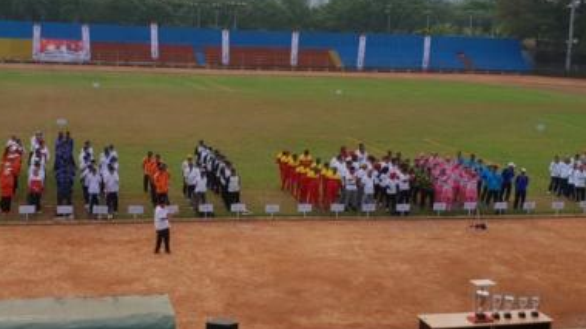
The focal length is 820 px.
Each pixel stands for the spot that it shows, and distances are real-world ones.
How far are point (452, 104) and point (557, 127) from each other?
32.5ft

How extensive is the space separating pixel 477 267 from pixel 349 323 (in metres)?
4.80

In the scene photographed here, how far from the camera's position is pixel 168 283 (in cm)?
1521

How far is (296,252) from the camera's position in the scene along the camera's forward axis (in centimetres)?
1796

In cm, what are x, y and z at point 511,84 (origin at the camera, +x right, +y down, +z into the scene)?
(1878, -695, 7231)

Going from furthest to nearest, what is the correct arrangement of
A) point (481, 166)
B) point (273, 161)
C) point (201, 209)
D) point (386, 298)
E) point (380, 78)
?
point (380, 78), point (273, 161), point (481, 166), point (201, 209), point (386, 298)

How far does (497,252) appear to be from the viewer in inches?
746

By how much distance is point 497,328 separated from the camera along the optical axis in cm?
1260

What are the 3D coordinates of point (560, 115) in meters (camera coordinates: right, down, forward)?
(15.59, -2.90, 49.21)

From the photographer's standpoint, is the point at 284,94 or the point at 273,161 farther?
the point at 284,94

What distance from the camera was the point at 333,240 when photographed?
19266 millimetres

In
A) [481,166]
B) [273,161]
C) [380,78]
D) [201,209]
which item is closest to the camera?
[201,209]

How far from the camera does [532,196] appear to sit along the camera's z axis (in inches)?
1030

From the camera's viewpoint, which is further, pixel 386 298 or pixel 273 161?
pixel 273 161

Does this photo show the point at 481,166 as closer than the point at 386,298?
No

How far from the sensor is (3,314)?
8.48 meters

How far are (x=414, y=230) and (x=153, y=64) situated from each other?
61020 millimetres

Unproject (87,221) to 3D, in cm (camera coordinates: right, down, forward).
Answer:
(-498, 138, 1950)

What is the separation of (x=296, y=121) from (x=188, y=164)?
19184 millimetres

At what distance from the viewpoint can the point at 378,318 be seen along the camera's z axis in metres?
14.2

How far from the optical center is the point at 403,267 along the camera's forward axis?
1734 cm

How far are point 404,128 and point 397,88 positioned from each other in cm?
2322

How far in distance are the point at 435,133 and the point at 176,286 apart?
2533 cm
